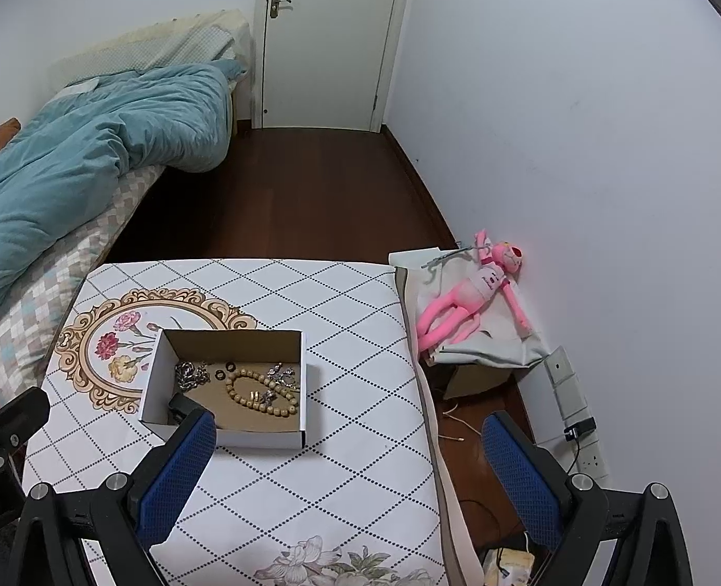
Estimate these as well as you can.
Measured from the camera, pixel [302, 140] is 192.6 cm away.
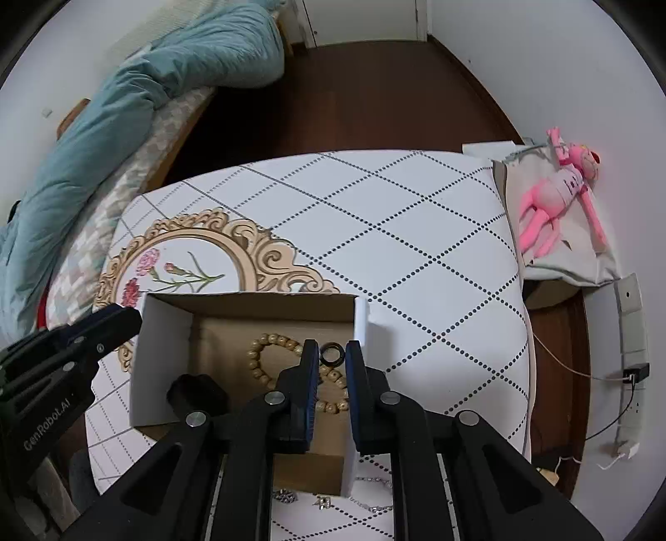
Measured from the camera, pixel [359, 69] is 107.8 cm away.
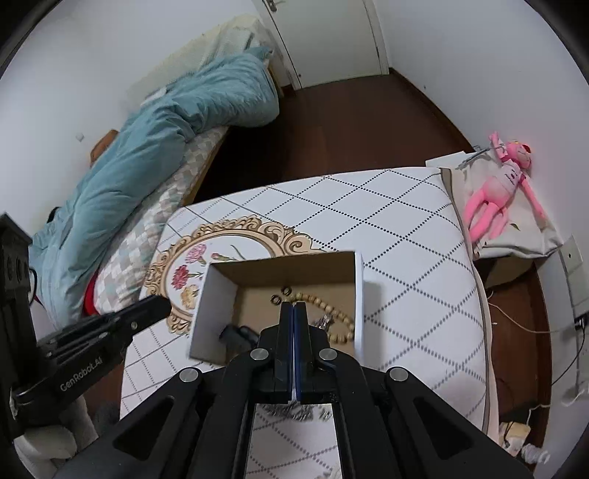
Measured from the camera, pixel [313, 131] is 125.0 cm away.
